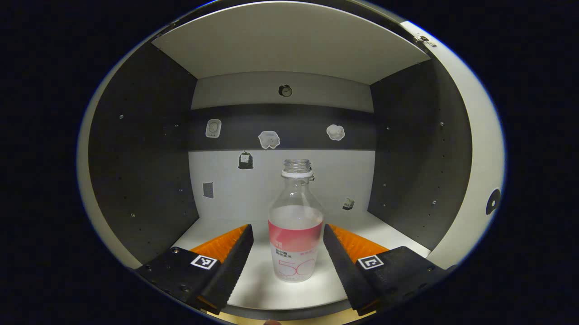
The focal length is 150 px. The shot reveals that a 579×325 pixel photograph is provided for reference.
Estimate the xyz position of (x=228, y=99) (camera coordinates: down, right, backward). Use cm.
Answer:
(-17.5, -14.2, -28.5)

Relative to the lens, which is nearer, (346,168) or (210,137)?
(210,137)

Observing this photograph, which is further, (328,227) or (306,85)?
(306,85)

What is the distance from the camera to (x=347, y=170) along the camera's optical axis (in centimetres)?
34.4

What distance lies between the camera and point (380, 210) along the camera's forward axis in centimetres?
31.4

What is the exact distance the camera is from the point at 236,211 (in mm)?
333

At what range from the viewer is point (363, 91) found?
0.31 meters

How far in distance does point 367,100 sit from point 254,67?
1.006ft

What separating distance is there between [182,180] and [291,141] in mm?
275

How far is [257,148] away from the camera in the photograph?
1.024ft

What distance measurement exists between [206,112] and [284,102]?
0.19m

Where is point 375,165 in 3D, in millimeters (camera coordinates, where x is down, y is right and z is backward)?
(2, 237, -346)

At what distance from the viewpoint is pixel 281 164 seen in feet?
1.06

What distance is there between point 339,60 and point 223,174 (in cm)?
39.8

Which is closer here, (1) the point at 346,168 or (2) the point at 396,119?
(2) the point at 396,119

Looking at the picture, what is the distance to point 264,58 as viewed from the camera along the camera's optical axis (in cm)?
22.6

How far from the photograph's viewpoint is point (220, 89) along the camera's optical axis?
10.95 inches

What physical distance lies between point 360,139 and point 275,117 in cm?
22.0

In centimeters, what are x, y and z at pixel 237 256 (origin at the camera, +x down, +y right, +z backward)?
(8.6, -4.2, -9.1)

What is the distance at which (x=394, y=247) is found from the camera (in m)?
0.18

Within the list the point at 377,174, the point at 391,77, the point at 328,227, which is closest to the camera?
the point at 328,227

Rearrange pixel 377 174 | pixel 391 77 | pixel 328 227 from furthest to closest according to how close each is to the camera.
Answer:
pixel 377 174
pixel 391 77
pixel 328 227

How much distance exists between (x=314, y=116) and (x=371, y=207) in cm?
32.7
